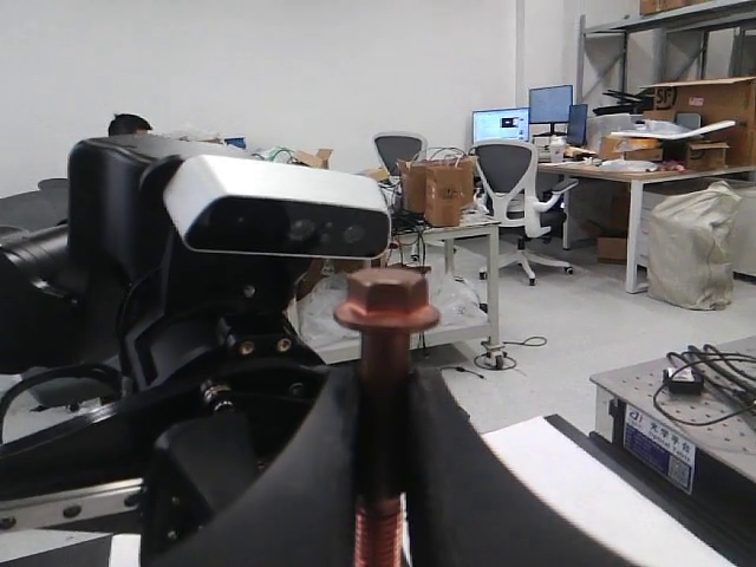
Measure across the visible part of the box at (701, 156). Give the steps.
Real size ≈ 20.1 cm
Opposite edges: (686, 156), (725, 156)
Apparent size = 725 - 686 = 39 px
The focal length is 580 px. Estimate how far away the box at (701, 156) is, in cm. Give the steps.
Depth = focal length × real size / apparent size = 580 × 20.1 / 39 = 298.9 cm
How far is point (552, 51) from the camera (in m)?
4.369
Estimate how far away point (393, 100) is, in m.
3.974
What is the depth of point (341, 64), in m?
3.777
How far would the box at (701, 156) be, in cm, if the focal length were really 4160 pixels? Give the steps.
Depth = focal length × real size / apparent size = 4160 × 20.1 / 39 = 2144.0 cm
